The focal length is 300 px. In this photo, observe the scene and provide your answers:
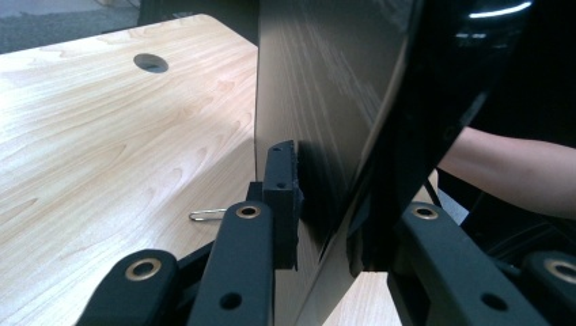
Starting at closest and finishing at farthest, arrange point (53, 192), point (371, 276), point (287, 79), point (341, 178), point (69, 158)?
1. point (341, 178)
2. point (287, 79)
3. point (53, 192)
4. point (69, 158)
5. point (371, 276)

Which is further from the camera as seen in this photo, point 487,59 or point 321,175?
point 321,175

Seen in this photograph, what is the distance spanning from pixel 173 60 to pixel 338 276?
0.480 m

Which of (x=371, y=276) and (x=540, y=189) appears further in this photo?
(x=540, y=189)

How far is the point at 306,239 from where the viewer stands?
3.80 inches

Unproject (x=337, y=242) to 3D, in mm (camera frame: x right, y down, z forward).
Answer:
(12, 20, 74)

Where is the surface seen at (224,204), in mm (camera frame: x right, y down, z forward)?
(-71, 47, 334)

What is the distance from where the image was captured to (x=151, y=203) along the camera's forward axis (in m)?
0.298

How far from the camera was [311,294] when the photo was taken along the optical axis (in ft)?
0.303

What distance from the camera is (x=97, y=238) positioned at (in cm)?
25.5

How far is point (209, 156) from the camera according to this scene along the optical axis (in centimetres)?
37.1

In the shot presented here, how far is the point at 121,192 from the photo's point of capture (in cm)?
29.2

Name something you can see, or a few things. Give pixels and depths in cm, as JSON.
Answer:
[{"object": "small metal clip", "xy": [207, 215], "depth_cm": 31.4}, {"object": "thin panel", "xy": [326, 136], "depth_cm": 7.8}]

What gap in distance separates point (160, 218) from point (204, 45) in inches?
14.72

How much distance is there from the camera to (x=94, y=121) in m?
0.334

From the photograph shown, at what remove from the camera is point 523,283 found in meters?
0.060

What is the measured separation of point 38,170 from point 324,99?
0.309m

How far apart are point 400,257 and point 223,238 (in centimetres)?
4.3
